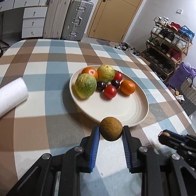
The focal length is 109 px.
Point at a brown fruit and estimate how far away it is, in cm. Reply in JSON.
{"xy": [111, 129], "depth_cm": 11.8}
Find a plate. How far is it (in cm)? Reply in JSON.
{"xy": [144, 102], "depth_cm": 34.1}
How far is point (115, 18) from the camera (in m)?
2.44
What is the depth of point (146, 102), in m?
0.33
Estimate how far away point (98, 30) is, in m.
2.60
